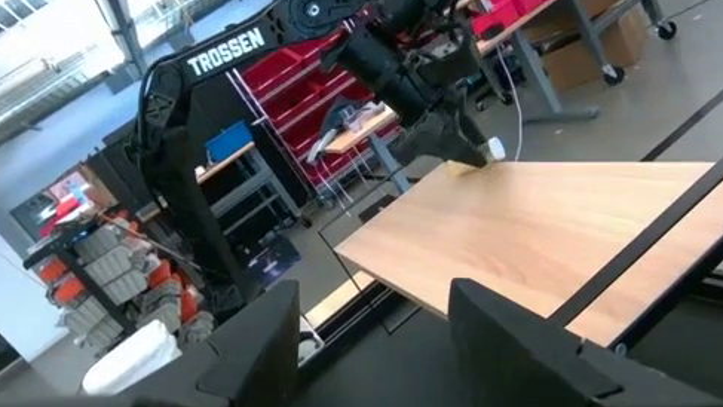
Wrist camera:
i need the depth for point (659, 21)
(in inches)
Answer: 135.6
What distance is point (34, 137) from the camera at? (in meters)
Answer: 4.358
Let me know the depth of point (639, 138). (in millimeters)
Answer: 2525
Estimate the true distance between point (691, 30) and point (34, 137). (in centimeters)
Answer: 540.8
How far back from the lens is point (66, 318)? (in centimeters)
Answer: 234.0
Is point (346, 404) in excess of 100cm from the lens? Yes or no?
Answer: no
